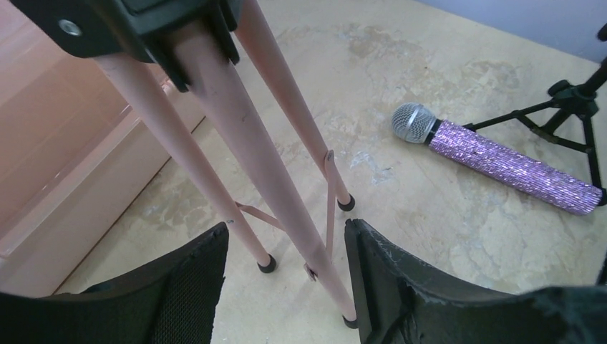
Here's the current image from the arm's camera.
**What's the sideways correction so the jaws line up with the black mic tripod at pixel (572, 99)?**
It comes to 11.7 inches right.

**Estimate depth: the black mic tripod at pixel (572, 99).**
Depth: 13.1 inches.

